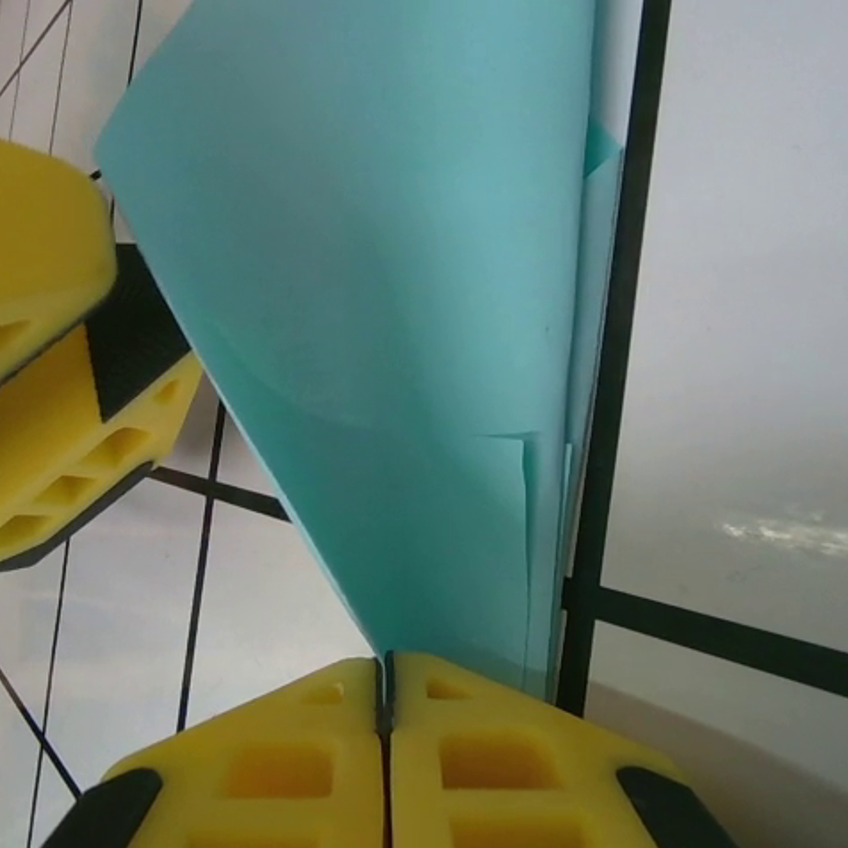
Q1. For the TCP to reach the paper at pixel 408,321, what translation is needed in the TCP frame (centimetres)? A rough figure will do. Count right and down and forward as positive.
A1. (+0, -4, +3)

